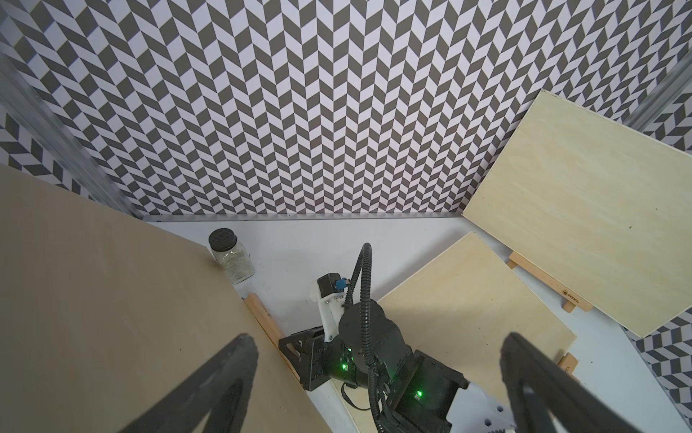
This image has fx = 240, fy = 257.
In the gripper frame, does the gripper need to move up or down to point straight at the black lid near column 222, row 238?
Down.

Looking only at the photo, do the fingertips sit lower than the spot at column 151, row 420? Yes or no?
No.

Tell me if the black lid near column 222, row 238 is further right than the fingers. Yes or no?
No.

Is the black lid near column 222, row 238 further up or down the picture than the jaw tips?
Up.

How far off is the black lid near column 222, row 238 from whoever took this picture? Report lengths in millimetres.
452 millimetres.

